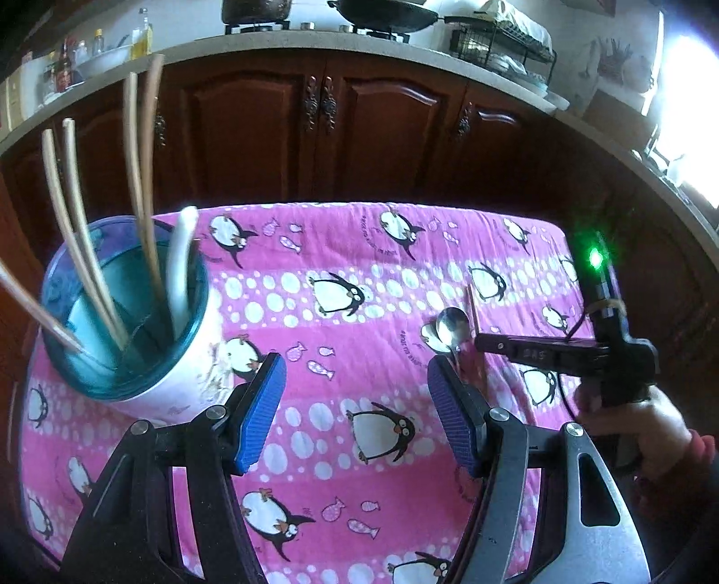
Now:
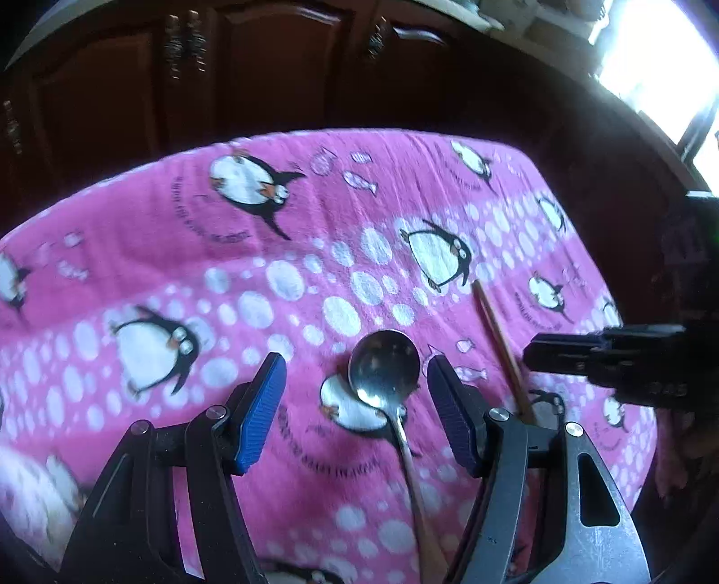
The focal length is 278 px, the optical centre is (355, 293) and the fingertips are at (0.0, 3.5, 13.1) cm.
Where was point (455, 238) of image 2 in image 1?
[498, 276]
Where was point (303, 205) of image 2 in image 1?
[422, 244]
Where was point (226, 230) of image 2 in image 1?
[385, 248]
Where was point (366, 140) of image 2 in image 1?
[455, 215]
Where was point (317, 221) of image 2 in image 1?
[428, 254]
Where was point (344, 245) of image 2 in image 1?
[439, 268]
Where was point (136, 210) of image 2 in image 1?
[339, 225]
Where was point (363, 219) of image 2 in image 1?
[450, 257]
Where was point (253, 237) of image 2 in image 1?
[398, 255]
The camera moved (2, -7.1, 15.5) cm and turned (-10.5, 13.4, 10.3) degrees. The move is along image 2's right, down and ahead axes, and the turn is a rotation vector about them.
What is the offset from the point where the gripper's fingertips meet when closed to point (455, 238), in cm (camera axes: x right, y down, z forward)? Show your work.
Same point in image 1: (498, 276)
Lens distortion: too large to triangulate
Estimated depth ≈ 19.6 cm
Right of the camera ≈ 7.5 cm
Down from the camera ≈ -4.1 cm
From the fingertips = (right, down, depth) - fingertips = (7.5, -4.1, 19.6) - (0.0, 3.5, 13.1) = (7.5, -7.6, 6.5) cm
Between the fingers? no
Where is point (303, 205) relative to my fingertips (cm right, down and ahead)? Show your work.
Same point in image 1: (422, 244)
Lens distortion: too large to triangulate
Estimated depth ≈ 15.6 cm
Right of the camera ≈ -3.1 cm
Down from the camera ≈ -5.2 cm
From the fingertips = (right, down, depth) - fingertips = (-3.1, -5.2, 15.6) - (0.0, 3.5, 13.1) = (-3.1, -8.7, 2.5) cm
Between the fingers? no
